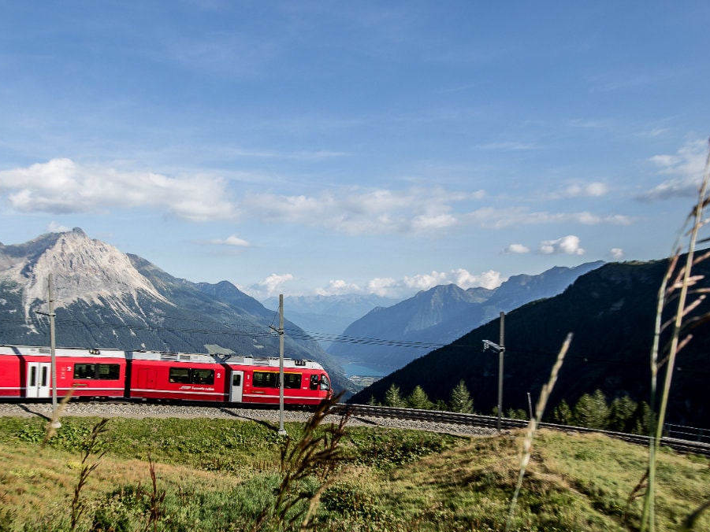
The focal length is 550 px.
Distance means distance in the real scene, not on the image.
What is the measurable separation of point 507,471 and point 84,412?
23.4 metres

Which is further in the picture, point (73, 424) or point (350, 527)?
point (73, 424)

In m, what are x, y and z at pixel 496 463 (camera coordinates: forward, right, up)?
(18.49, 4.36, -6.35)

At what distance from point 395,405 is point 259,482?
31023 millimetres

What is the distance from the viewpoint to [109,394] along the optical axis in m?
32.6

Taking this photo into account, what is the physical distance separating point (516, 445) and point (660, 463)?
525 cm

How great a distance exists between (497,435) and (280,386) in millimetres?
10805

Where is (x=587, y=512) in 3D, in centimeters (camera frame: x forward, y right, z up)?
(1269, 484, -529)

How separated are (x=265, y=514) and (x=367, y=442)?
88.4 ft

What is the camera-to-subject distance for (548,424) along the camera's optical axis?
36.7 meters

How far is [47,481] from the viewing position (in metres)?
16.4

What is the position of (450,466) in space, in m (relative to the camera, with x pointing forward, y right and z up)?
(20.69, 3.27, -7.27)

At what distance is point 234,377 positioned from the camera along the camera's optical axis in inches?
1392

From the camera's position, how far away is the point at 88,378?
104 ft

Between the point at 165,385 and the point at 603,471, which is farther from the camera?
the point at 165,385

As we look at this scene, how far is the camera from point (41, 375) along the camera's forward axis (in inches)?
1194

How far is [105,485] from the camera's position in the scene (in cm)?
1504

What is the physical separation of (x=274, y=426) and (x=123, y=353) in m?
11.3

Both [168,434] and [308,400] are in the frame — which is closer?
[168,434]

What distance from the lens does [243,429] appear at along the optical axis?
99.0 feet

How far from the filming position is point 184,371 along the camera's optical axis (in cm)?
3436

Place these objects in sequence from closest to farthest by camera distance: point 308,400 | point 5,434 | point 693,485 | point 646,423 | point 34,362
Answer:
point 646,423, point 693,485, point 5,434, point 34,362, point 308,400

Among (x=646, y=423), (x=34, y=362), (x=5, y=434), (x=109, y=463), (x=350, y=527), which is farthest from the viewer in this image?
(x=34, y=362)
